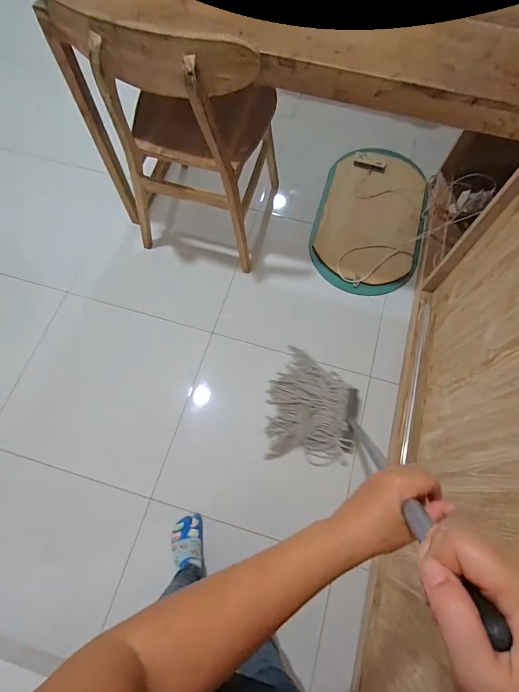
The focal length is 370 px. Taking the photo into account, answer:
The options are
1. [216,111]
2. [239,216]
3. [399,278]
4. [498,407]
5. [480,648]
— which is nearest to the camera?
[480,648]

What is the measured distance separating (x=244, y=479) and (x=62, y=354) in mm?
850

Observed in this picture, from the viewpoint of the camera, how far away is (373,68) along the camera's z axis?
80.8 centimetres

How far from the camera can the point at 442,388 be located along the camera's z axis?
1.013 metres

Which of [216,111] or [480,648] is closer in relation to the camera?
[480,648]

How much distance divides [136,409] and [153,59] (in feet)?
4.017

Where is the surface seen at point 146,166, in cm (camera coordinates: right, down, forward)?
(-40.7, -64.8, 132.1)

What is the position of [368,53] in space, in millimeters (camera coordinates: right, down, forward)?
(248, -661, 826)

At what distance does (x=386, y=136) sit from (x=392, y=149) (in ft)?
0.230

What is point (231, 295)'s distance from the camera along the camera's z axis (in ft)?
4.820

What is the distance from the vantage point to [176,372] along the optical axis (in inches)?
59.23

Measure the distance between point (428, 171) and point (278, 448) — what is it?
1.425m

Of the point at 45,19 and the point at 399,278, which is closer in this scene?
the point at 45,19

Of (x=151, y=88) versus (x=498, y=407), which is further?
(x=151, y=88)

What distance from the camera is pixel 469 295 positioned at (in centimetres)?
99.5

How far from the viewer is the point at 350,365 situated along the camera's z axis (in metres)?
1.361

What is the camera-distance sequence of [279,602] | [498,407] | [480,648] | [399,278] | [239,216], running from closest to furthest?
[480,648] → [279,602] → [498,407] → [239,216] → [399,278]

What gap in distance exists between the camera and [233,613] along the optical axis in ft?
0.974

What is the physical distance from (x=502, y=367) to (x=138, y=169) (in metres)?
1.148

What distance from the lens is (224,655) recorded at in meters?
0.286

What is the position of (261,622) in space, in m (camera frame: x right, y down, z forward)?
(0.001, 0.229, 0.302)

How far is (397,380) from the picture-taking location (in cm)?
132.3
